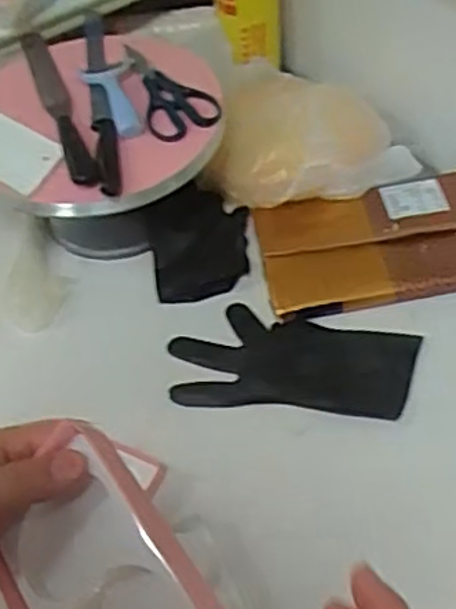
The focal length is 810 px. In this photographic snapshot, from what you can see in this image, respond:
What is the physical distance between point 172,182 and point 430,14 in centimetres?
36.8

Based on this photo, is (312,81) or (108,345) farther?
(312,81)

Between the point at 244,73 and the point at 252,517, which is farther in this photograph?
the point at 244,73

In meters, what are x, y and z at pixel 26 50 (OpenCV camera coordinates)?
(-0.249, -0.314, 1.049)

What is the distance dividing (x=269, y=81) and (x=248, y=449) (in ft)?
1.72

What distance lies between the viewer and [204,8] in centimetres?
117.9

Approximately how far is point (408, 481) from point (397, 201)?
13.61 inches

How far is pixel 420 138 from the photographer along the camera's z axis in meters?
1.08

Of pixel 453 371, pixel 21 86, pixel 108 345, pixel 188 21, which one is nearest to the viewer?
pixel 453 371

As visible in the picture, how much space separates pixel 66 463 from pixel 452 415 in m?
0.50

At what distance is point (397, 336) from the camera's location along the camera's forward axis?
2.761ft

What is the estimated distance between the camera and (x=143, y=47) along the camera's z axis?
100.3cm

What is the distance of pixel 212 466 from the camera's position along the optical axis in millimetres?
759

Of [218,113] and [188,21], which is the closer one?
[218,113]

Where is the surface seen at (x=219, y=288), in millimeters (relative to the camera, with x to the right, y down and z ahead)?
(-9, -17, 921)

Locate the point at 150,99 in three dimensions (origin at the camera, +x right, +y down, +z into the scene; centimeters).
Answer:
(-8.3, -22.0, 90.1)

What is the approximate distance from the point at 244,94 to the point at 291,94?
0.201ft

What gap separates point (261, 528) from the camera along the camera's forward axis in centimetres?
73.6

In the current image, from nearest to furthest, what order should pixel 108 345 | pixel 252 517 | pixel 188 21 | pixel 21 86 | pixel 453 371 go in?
pixel 252 517 → pixel 453 371 → pixel 108 345 → pixel 21 86 → pixel 188 21

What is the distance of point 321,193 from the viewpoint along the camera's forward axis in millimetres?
938

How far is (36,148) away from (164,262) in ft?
0.63

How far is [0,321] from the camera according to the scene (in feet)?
3.05

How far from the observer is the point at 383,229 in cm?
90.5
